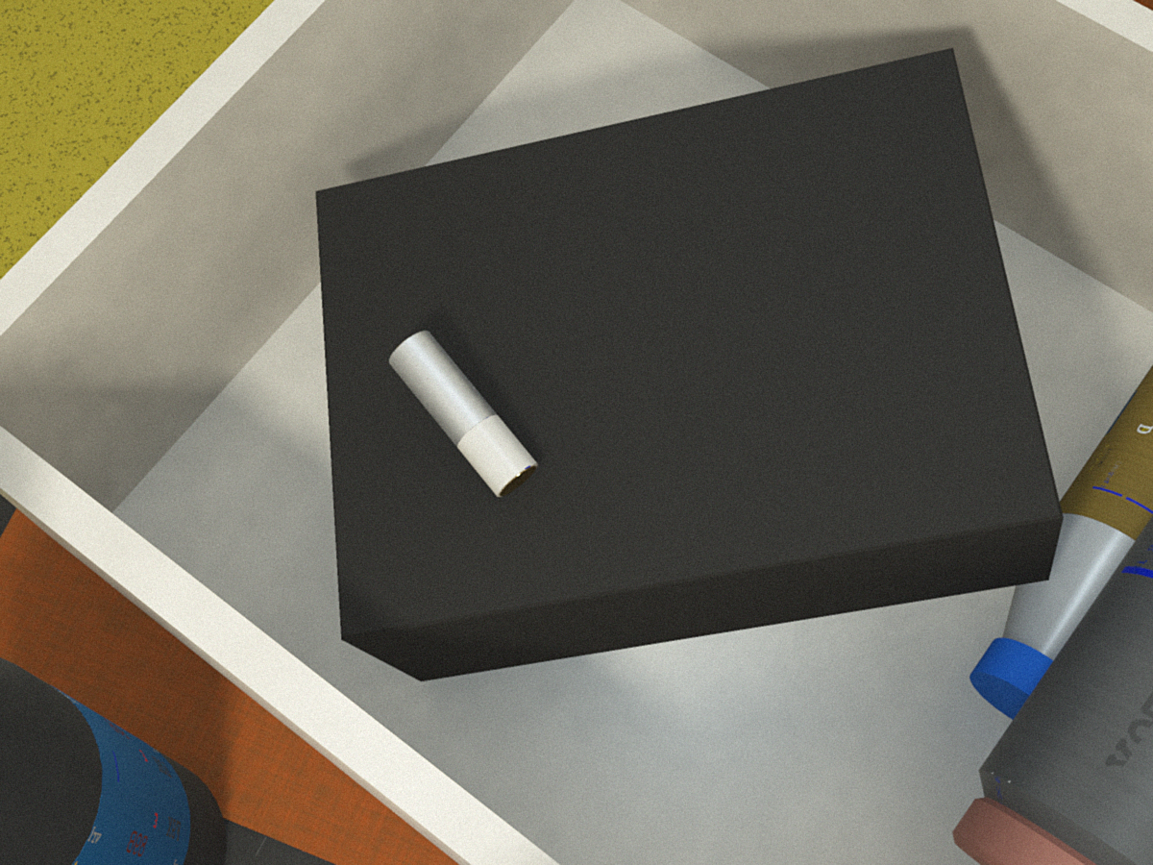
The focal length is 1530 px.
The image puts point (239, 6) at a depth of 63.9 inches.
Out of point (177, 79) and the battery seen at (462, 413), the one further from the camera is point (177, 79).
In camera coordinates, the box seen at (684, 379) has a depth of 16.8 inches.
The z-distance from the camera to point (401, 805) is 14.2 inches.
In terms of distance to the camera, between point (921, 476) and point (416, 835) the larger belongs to point (416, 835).
